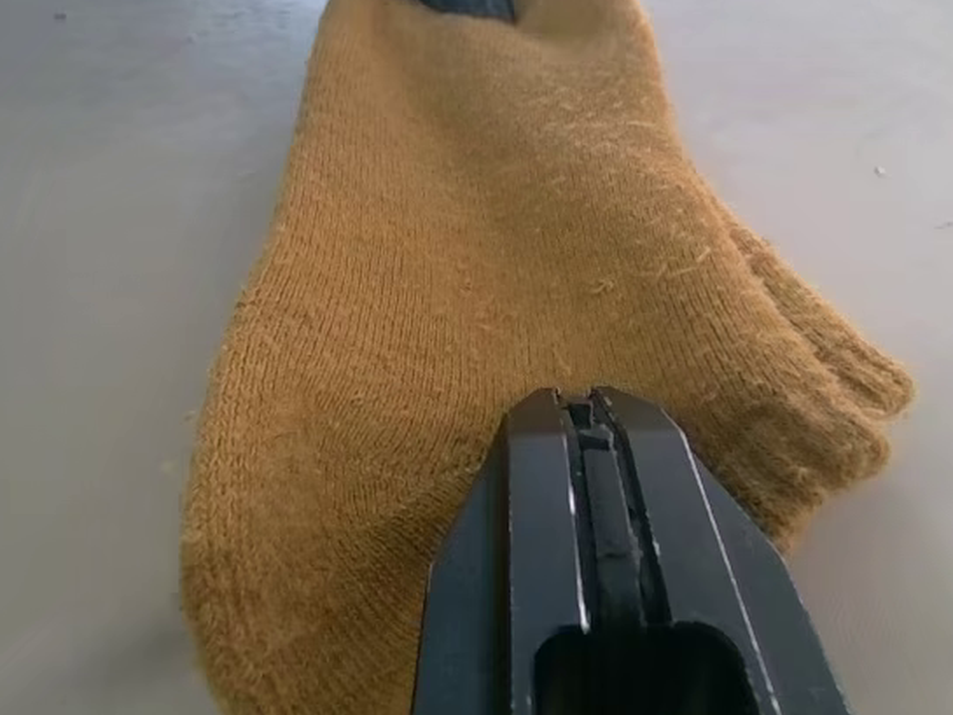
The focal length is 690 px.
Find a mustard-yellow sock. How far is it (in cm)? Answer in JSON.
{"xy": [500, 228], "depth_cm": 12.2}
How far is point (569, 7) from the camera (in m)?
0.148
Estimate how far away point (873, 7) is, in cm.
20.1
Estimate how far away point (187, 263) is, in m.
0.136
